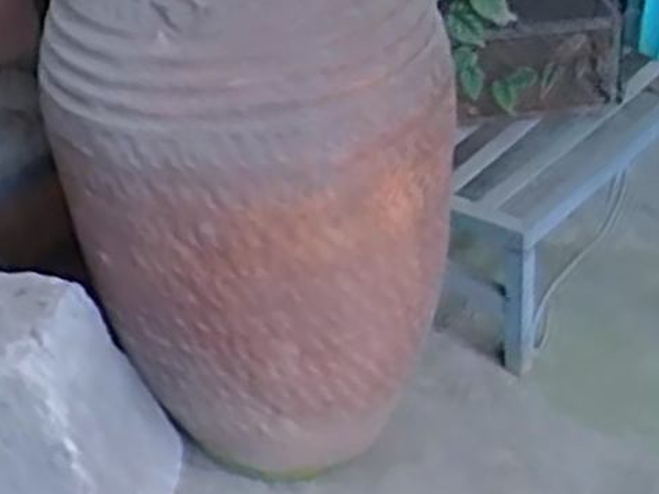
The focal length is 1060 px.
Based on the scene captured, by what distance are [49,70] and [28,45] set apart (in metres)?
0.344

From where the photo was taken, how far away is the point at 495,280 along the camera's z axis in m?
1.272

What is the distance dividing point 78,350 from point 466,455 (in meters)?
0.453

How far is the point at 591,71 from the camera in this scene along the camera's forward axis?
1.318 metres

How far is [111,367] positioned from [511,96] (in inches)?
22.87

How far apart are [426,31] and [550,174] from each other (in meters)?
0.444

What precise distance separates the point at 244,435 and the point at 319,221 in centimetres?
28.6

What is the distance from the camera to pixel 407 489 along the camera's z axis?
3.772 feet

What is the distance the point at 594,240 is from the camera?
4.721 ft

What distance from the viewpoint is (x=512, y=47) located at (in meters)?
1.305

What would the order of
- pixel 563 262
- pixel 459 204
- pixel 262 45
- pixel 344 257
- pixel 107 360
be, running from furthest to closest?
1. pixel 563 262
2. pixel 459 204
3. pixel 107 360
4. pixel 344 257
5. pixel 262 45

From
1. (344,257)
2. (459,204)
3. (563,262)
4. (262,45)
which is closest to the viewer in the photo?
(262,45)

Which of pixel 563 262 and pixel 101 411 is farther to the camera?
pixel 563 262

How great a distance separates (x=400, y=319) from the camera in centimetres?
101.6

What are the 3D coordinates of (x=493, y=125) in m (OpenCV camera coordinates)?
(0.210, -0.156, 1.346)

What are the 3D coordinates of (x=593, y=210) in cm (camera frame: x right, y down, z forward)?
(36.5, -5.1, 144.6)

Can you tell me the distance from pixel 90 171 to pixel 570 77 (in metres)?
0.668

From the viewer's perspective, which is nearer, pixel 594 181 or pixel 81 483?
pixel 81 483

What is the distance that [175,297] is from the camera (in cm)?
93.1

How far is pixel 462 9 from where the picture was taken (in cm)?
117.5

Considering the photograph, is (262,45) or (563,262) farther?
(563,262)

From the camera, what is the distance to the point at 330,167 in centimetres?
84.9

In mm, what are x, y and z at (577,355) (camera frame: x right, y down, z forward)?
(313, 137, 1321)
